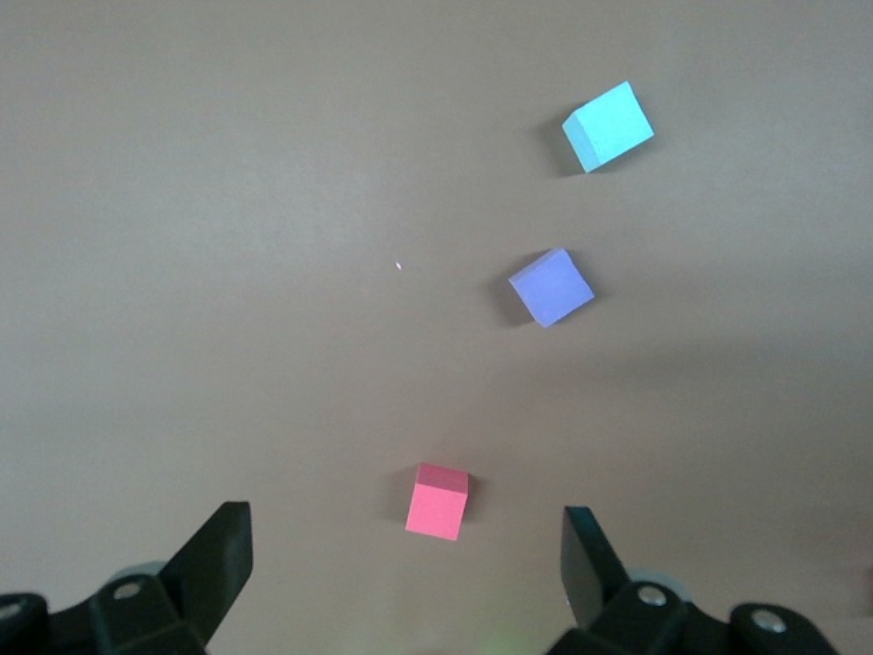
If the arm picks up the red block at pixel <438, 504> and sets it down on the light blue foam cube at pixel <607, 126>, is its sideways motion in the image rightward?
yes
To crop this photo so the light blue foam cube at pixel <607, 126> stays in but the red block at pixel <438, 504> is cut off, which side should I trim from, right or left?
left
